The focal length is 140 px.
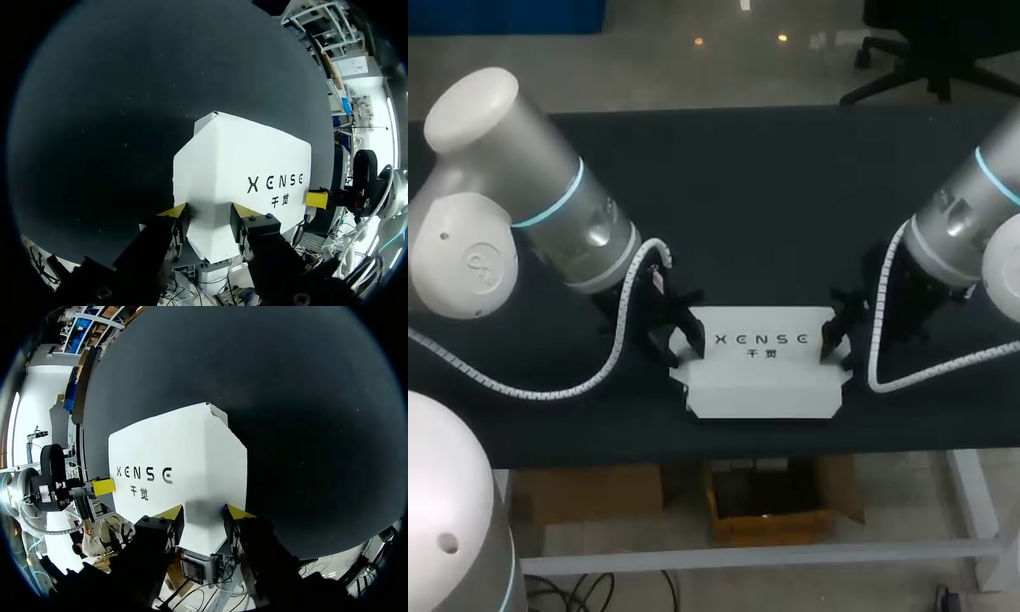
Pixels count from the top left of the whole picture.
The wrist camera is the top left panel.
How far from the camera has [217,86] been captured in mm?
149

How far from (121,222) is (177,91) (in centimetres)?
15.2

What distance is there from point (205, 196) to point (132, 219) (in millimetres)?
82

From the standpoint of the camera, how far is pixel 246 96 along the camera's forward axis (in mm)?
168

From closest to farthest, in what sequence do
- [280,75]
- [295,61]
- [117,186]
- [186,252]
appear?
[117,186] → [186,252] → [280,75] → [295,61]

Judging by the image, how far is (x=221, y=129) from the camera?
10.7 cm

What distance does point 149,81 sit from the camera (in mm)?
114

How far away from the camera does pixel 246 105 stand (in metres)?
0.169

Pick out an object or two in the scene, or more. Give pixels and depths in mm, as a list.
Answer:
- box (249, 160): 121 mm

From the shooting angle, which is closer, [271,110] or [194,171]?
[194,171]

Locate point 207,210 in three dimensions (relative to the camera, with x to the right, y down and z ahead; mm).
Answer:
(-2, 45, 107)

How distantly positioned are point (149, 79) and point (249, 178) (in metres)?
0.143

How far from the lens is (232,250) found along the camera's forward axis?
115mm

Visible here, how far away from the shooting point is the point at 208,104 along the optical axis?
144 mm

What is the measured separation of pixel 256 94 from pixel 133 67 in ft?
0.564

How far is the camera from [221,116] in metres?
0.107

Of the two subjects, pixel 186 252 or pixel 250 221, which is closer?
pixel 250 221

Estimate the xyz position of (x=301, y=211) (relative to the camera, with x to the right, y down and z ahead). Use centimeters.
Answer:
(16.4, 9.6, 18.4)
